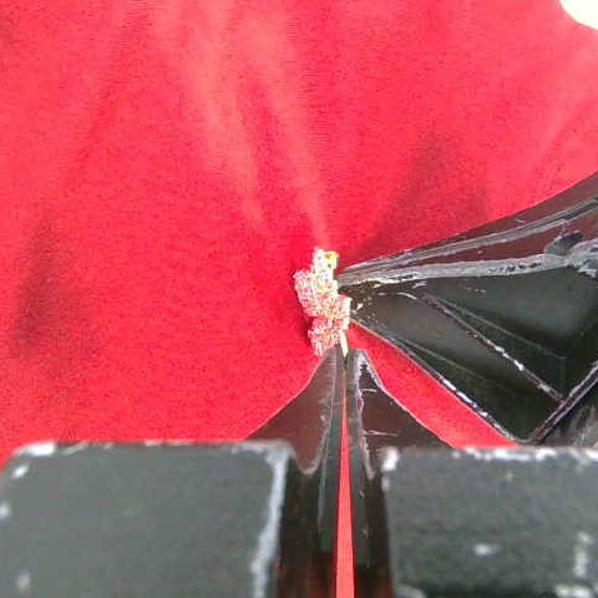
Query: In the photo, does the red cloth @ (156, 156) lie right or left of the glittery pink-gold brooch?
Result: Left
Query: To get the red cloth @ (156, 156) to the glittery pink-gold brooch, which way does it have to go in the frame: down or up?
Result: Down
